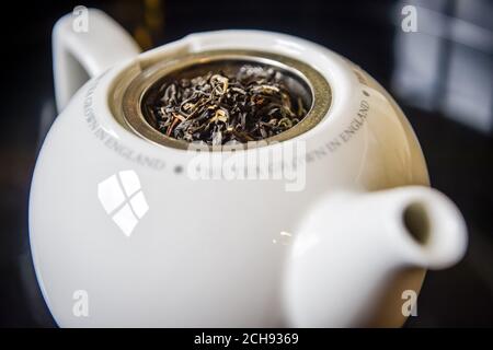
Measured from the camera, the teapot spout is 33.4 centimetres away.
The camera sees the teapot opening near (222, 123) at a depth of 38.0 centimetres.
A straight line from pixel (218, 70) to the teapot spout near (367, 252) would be 11.3 centimetres long.
